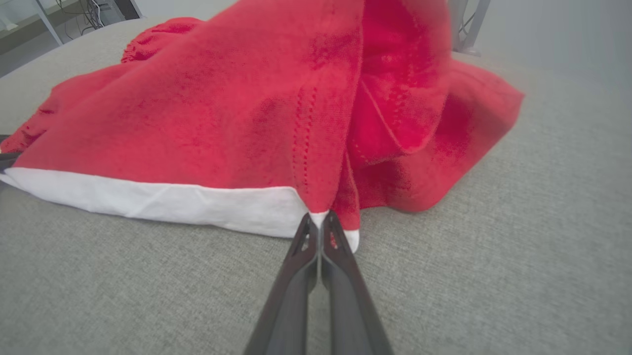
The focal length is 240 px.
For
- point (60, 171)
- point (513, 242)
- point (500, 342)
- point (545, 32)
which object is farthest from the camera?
point (545, 32)

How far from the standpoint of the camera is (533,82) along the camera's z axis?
19.1 centimetres

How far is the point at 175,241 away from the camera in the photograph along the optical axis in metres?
0.14

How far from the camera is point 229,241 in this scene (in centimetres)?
13.1

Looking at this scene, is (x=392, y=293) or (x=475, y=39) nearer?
(x=392, y=293)

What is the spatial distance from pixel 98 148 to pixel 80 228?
0.06m

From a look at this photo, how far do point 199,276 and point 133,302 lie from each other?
3.8 cm

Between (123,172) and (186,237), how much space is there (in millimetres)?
49

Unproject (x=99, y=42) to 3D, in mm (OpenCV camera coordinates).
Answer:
(-323, -231, 346)

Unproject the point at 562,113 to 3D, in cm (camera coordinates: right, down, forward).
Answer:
(17.5, -5.9, 16.5)

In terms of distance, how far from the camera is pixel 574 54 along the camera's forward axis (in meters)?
0.40

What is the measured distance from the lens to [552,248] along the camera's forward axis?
4.43 inches

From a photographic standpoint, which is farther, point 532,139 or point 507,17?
point 507,17

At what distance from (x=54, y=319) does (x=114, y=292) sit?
3.6 cm

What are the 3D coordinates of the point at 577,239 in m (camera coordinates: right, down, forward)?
(0.129, 0.021, 0.114)

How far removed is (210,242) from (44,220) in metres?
0.13

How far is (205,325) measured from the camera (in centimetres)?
11.2

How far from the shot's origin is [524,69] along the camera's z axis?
20.6cm

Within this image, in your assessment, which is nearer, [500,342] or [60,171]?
[500,342]

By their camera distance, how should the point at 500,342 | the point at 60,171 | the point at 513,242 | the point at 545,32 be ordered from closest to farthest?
the point at 500,342 → the point at 513,242 → the point at 60,171 → the point at 545,32

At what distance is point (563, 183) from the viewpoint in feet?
0.43

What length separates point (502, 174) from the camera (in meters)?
0.14

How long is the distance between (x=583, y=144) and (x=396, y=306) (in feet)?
0.54
